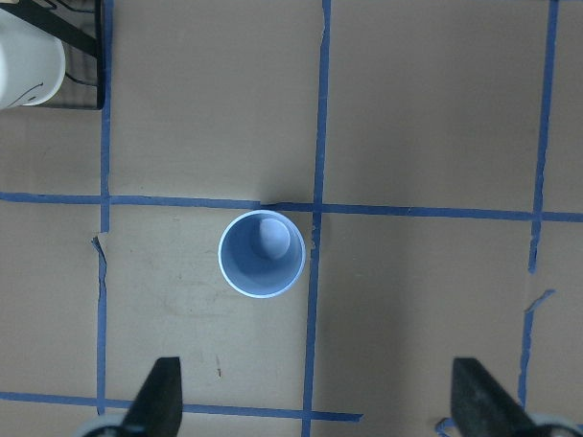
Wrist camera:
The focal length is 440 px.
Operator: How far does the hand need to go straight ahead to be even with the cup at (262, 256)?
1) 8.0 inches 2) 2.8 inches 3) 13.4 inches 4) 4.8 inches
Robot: 3) 13.4 inches
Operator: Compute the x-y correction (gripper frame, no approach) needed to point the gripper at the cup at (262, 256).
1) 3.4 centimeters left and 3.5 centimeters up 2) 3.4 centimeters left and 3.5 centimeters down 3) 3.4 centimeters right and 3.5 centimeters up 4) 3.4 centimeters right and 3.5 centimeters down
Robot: 2) 3.4 centimeters left and 3.5 centimeters down
